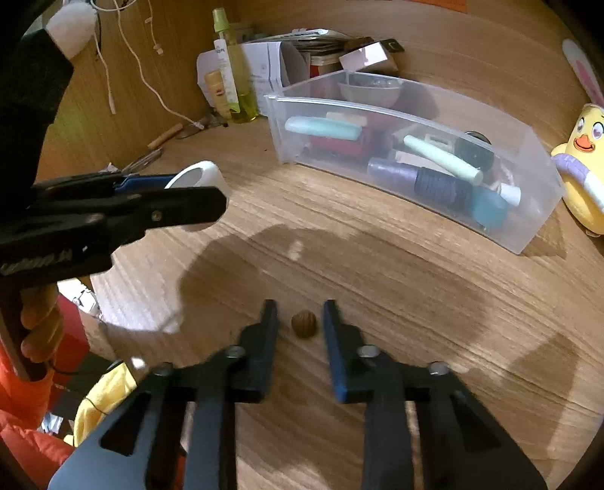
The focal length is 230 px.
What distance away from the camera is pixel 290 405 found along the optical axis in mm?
98

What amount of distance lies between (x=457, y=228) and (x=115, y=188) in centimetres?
24.3

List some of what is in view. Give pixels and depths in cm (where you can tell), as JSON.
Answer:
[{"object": "small brown walnut-like ball", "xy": [304, 323], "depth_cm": 12.4}, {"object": "white cable", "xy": [145, 83]}]

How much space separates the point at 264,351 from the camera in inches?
3.08

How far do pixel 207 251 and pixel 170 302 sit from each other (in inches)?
1.90

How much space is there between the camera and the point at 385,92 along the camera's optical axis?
23.6 cm

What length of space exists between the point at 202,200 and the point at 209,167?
0.024 meters

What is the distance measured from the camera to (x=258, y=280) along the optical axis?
0.148 metres

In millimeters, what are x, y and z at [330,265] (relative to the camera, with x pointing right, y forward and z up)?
(21, 149, -10)

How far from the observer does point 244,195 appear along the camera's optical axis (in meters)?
0.209

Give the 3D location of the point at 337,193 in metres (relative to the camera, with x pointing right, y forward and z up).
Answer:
(0.034, 0.193, 0.048)

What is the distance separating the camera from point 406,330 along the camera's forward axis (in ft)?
0.375

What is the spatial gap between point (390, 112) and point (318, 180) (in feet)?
0.315

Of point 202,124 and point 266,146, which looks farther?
point 202,124

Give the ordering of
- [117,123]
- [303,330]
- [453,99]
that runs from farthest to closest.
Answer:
[117,123], [453,99], [303,330]

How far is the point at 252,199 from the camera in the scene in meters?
0.203

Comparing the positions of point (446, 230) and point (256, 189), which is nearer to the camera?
point (446, 230)

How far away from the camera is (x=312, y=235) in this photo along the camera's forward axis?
0.167 metres
